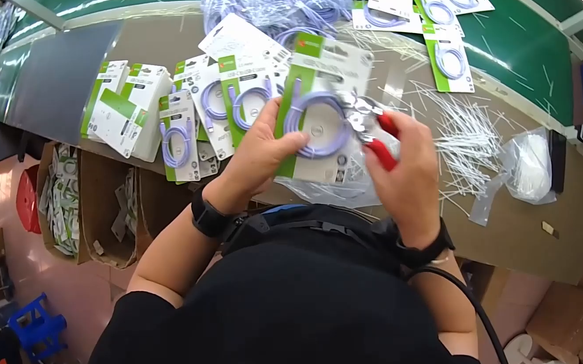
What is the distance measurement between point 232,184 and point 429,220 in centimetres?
21.4

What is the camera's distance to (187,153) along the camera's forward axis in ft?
1.636

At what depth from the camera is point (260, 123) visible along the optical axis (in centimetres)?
29.8

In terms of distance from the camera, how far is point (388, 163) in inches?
10.20

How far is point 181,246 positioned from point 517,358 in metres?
2.017

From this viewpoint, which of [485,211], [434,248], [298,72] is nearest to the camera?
[434,248]

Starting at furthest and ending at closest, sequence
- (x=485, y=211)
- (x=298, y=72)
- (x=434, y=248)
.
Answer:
(x=485, y=211) > (x=298, y=72) > (x=434, y=248)

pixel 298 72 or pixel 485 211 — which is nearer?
pixel 298 72

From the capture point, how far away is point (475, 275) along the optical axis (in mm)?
952

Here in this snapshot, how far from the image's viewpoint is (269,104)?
30.4 centimetres

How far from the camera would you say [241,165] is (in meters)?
0.287

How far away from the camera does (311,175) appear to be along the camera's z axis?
0.338 metres

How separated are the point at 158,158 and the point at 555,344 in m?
2.182

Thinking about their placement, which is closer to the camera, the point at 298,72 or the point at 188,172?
the point at 298,72

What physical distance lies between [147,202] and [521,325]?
206.0cm

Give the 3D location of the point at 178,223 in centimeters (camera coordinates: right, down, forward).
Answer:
(-13.8, 4.6, 30.5)

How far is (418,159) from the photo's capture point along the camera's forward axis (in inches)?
9.50

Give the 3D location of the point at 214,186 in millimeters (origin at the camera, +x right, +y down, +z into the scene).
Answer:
(-86, 4, 294)

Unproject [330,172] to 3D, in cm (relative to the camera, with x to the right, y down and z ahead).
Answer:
(4.9, -1.3, 33.9)

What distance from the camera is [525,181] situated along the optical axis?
1.526 ft

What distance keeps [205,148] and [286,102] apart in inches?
10.84

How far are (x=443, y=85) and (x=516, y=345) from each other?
1.730 metres
